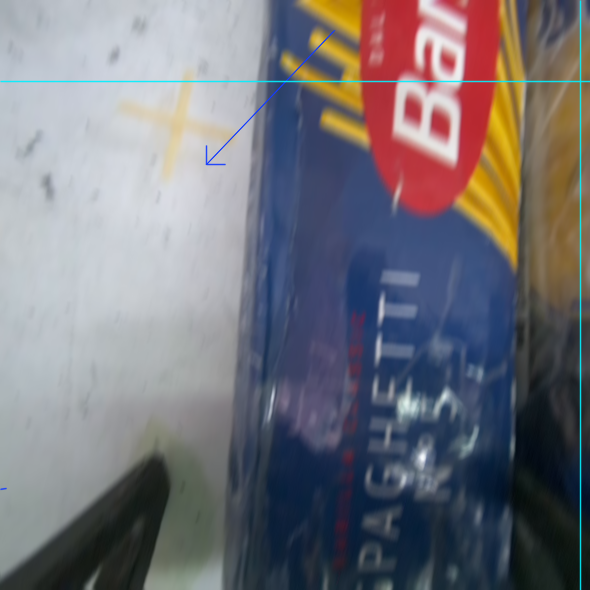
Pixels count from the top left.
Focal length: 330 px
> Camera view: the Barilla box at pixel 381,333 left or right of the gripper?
right
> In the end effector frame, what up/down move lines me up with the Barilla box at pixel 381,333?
up: 46 mm
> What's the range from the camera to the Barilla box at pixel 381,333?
roughly 74 mm
